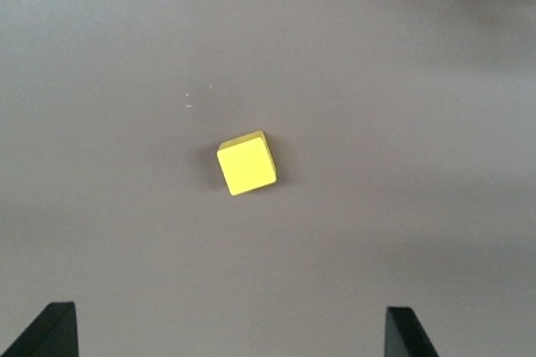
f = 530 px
remaining TCP advance to the yellow block?
0.370 m.

Are you pointing at the yellow block closely enough that the miss is under 0.031 m? Write 1 for yes and 0 for no.
1

